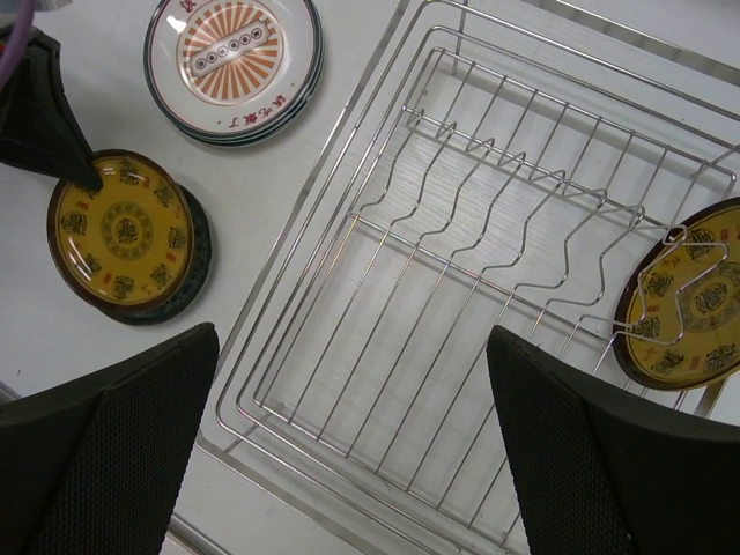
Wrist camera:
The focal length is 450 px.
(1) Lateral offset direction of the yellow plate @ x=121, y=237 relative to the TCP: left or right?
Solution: From what I can see, left.
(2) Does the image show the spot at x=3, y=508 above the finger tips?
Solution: No.
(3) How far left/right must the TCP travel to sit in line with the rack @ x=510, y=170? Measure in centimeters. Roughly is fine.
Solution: Roughly 13 cm right for the rack @ x=510, y=170.
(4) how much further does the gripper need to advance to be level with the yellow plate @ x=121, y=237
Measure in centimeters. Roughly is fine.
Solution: 22 cm more.
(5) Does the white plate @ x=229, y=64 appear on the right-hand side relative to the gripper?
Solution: no
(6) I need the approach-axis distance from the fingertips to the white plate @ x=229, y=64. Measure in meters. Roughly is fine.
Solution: About 0.37 m.
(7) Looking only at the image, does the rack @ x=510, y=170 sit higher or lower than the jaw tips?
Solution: The rack @ x=510, y=170 is higher in the image.
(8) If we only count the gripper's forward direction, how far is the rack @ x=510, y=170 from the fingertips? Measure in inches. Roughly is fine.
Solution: 10 in ahead.
